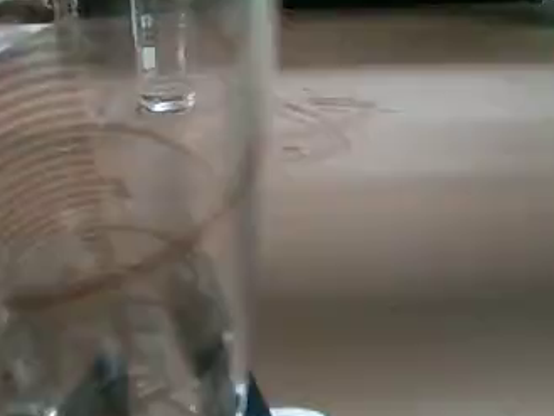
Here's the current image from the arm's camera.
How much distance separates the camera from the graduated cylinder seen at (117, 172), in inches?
Approximately 4.2 inches.
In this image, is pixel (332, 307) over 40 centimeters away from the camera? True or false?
False.
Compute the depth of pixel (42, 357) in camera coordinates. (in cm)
Approximately 8.5 centimeters.
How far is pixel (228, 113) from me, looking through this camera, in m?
Approximately 0.257 meters.
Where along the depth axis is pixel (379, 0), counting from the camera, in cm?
Approximately 156.2 centimeters.
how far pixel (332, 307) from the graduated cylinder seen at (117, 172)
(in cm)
Approximately 19.8 centimeters.
